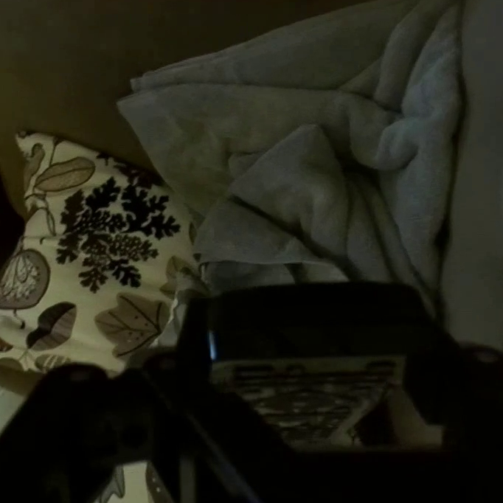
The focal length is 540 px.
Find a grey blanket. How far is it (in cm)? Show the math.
Position in the image: (293, 125)
Edges: (145, 149), (453, 149)
Apparent size = 453 - 145 = 308 px
Real size ≈ 34.9 cm
Depth = focal length · real size / apparent size = 540 · 34.9 / 308 = 61.2 cm
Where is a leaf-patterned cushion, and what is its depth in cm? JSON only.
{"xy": [80, 302], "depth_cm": 72.7}
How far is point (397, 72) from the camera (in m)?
0.529
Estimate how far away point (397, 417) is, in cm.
61.2
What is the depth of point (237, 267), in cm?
63.4
